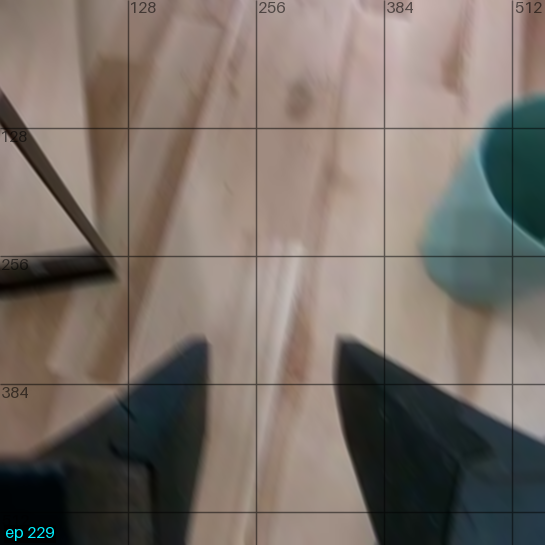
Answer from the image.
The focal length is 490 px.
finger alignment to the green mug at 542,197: Right by 17 cm and up by 0 cm.
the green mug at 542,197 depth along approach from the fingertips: 18 cm.
